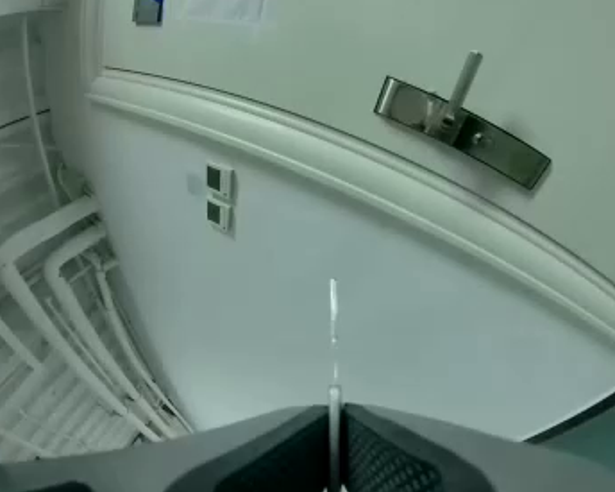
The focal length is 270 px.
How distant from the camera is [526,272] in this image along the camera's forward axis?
0.465m

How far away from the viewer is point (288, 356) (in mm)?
1018

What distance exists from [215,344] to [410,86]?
1.269 metres

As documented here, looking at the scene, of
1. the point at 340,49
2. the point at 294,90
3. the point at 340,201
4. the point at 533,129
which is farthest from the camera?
the point at 340,201

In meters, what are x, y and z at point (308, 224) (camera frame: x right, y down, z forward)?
(0.002, -0.053, 0.663)

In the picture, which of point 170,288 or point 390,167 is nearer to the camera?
point 390,167

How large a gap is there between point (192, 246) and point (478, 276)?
2.842ft

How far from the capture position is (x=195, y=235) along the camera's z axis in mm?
866

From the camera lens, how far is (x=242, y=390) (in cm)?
143.5

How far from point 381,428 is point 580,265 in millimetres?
664

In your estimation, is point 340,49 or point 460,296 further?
point 460,296

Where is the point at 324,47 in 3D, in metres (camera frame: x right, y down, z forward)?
(0.024, -0.367, 0.446)

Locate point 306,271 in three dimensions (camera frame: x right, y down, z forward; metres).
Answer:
(-0.003, 0.069, 0.745)

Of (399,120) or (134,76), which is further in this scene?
(134,76)

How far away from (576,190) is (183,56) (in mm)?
886

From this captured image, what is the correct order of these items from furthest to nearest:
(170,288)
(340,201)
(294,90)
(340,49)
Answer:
(170,288), (340,201), (294,90), (340,49)

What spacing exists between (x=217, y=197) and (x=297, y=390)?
3.051ft

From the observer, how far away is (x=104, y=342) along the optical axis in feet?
4.728

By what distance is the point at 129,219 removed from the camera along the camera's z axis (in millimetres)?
1000

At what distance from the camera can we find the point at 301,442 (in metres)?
0.076

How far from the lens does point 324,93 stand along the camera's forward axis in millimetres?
493

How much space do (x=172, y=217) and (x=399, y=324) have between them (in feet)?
2.612

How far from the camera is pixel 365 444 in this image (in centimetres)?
7.5
